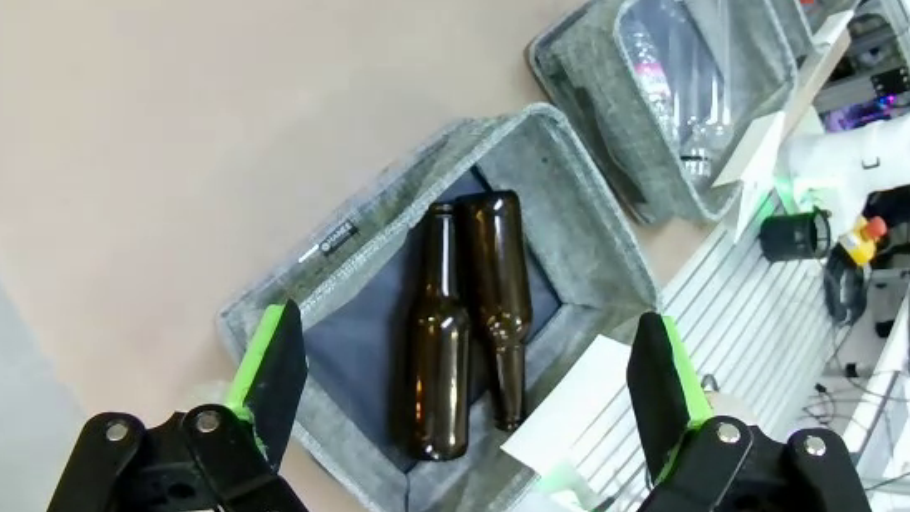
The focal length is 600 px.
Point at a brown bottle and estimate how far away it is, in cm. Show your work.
Position in the image: (440, 328)
Edge pixels: (436, 460), (443, 205)
Apparent size = sqrt((443 - 436)^2 + (460 - 205)^2) = 255 px
True size: about 20.3 cm
Distance from the camera = focal length * true size / apparent size = 600 * 20.3 / 255 = 47.8 cm
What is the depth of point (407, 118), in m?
0.51
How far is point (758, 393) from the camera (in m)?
0.86
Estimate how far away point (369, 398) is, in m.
0.45
